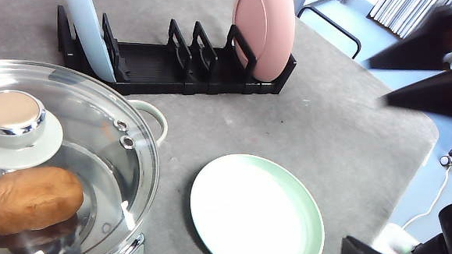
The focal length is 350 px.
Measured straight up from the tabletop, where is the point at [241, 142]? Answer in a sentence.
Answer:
It's 0.000 metres up.
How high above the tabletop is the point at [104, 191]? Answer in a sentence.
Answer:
Its height is 0.035 metres.
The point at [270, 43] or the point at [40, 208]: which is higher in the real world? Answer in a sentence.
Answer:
It's the point at [270, 43].
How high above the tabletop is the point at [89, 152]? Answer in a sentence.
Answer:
Its height is 0.051 metres.
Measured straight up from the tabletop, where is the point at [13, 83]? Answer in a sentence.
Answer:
Its height is 0.133 metres.
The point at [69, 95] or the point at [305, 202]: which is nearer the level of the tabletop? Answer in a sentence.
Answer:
It's the point at [305, 202].
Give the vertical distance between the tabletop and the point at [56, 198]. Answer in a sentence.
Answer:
It's 0.097 metres up.
